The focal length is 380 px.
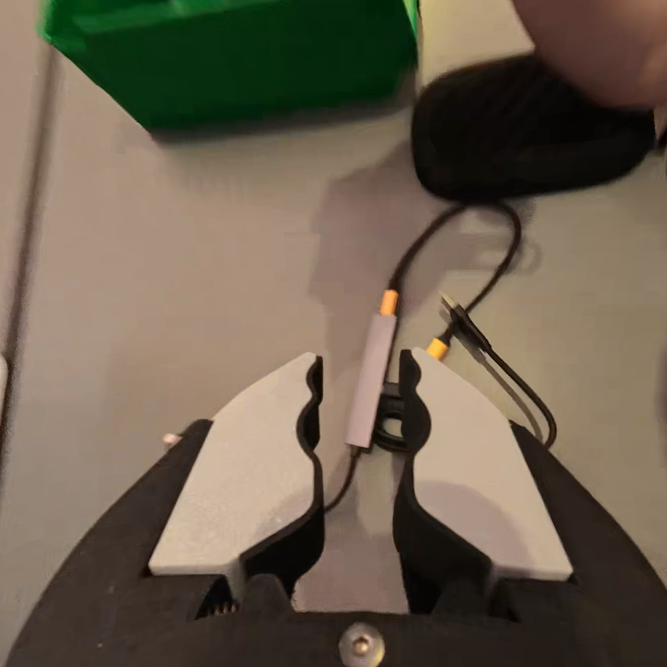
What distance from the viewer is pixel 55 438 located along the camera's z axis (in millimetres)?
349

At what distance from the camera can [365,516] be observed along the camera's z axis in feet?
0.87

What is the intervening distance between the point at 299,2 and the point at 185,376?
294 millimetres

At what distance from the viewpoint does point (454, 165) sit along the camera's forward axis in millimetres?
321

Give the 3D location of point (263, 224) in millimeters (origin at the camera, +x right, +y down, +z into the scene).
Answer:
(-61, -95, 370)

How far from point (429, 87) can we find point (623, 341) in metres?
0.27

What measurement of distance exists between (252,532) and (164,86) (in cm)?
43.1

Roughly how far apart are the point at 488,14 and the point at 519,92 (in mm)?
115

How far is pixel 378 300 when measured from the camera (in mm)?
318

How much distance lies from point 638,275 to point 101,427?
45.4cm

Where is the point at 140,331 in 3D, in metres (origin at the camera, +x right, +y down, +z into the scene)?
(-0.172, 0.003, 0.364)

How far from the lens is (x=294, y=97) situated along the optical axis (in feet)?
1.27

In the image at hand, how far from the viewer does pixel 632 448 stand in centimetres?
23.6

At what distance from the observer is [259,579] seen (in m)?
0.06

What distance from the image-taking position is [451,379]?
0.352 ft

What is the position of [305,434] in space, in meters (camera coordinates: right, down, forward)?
(-0.007, 0.026, 0.093)

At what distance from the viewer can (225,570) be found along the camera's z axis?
59 millimetres
